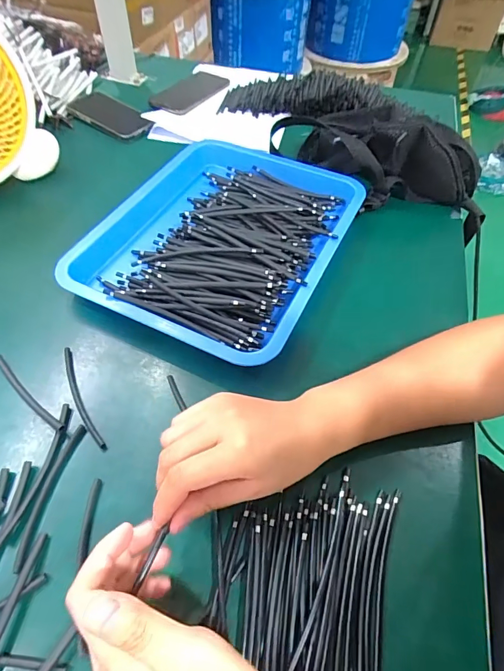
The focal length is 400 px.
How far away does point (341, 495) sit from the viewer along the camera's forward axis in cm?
31.4

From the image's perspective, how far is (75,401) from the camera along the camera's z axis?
1.222ft

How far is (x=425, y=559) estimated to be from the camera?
0.977 feet

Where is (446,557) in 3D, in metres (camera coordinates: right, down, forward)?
(0.146, 0.166, 0.300)

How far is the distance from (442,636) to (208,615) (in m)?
0.160

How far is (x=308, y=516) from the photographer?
31.0cm

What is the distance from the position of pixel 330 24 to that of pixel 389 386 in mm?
2166

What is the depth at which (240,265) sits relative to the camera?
0.426m

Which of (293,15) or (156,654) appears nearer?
(156,654)

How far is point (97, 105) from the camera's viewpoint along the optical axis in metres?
0.670

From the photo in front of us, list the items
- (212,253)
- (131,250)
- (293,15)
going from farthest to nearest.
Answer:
(293,15), (131,250), (212,253)

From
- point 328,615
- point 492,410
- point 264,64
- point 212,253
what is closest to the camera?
point 328,615

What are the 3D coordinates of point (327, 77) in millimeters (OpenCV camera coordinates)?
(130, -444, 689)

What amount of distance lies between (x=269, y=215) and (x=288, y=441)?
1.023ft

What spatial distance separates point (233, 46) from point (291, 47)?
0.903ft

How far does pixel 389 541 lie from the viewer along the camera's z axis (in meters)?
0.305

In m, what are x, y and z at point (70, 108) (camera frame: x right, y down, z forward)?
(-0.301, -0.376, 0.665)

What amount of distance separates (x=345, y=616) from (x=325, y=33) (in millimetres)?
2318

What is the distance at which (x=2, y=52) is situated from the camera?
0.474m

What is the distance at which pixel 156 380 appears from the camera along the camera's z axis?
1.260ft

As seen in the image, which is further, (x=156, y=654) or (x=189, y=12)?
(x=189, y=12)

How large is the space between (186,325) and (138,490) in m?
0.155

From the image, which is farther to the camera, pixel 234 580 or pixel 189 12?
pixel 189 12
